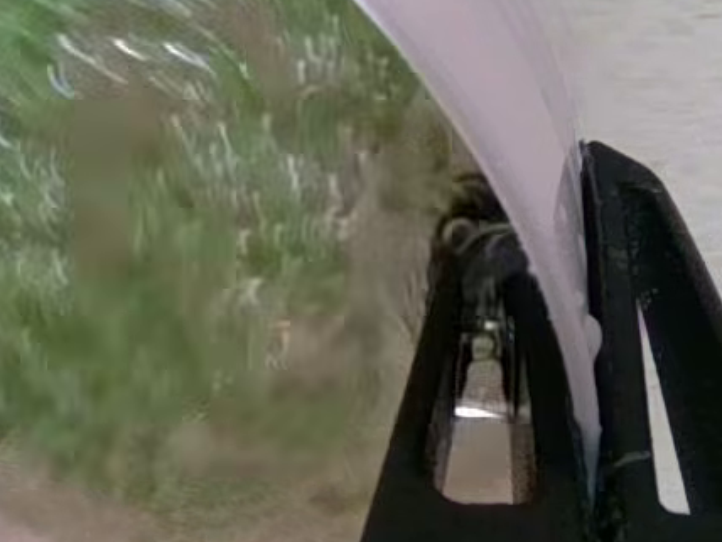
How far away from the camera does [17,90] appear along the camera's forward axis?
0.510 feet

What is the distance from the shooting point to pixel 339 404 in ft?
0.533

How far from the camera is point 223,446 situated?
172 millimetres

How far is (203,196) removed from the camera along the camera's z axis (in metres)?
0.157

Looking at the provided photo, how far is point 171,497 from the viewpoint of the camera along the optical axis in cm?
17.7

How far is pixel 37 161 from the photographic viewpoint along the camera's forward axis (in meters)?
0.161
